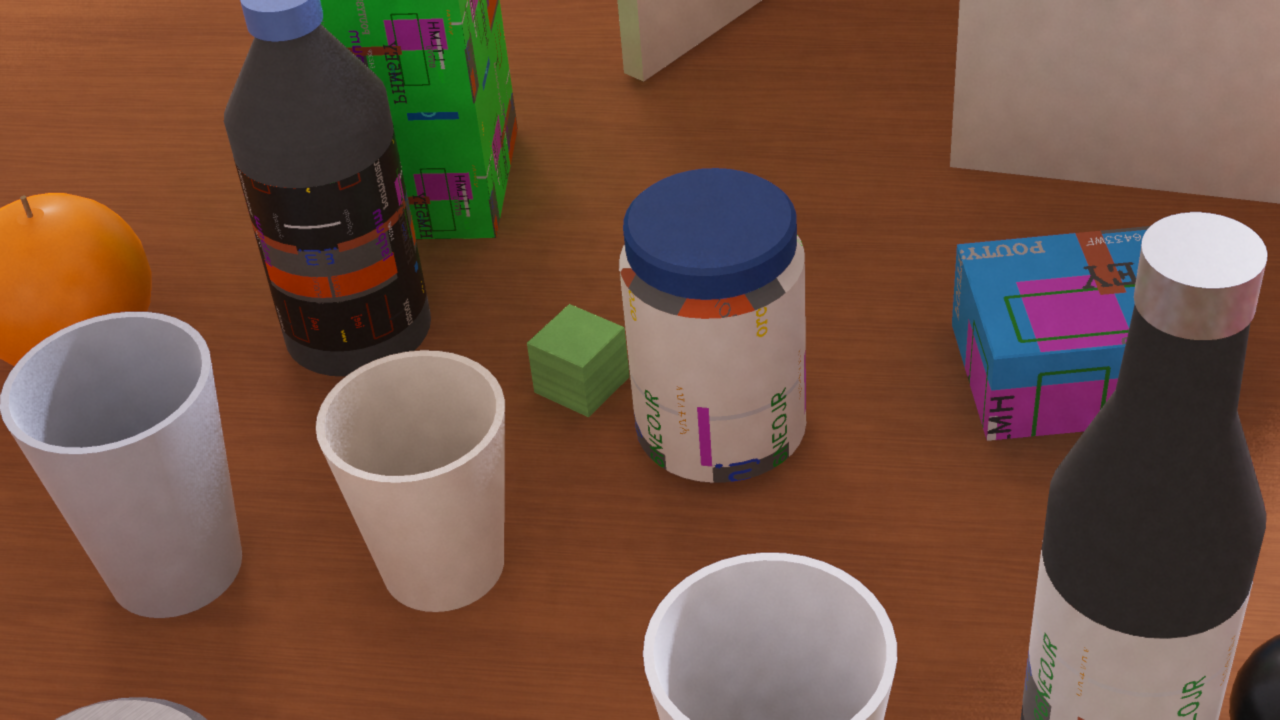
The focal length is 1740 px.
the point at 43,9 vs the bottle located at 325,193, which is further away point at 43,9
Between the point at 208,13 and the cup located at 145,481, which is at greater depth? point at 208,13
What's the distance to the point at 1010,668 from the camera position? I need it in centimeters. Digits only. 62.8
